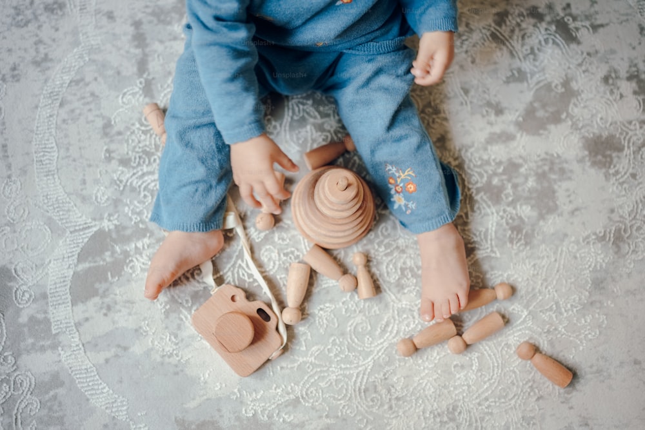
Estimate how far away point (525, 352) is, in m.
0.781
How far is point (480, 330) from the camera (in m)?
0.783
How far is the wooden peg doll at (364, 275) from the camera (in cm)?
79.1
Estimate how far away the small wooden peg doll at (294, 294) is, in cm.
78.2
